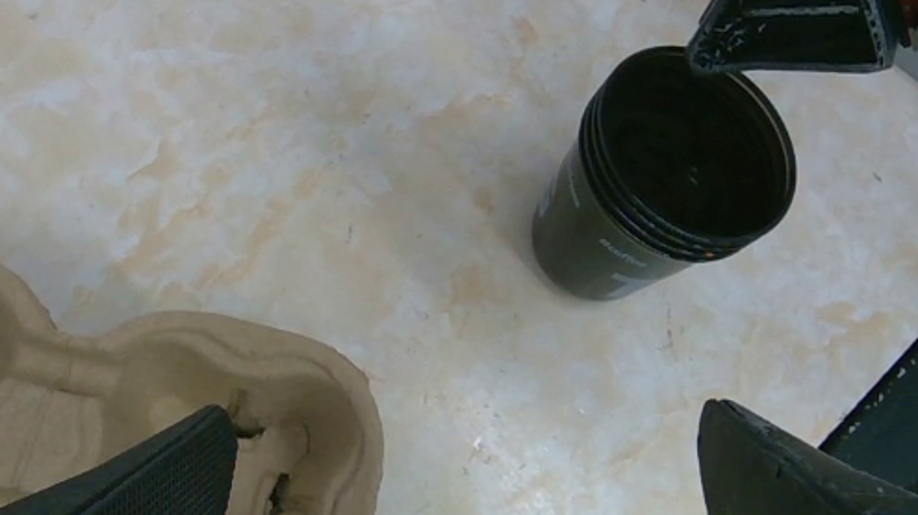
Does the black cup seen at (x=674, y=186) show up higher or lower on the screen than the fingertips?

higher

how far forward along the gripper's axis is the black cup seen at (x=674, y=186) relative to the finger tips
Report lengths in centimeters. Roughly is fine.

18 cm

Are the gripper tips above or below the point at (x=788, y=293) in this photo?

below

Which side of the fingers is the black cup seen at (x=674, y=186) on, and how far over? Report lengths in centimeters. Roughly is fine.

right 9 cm

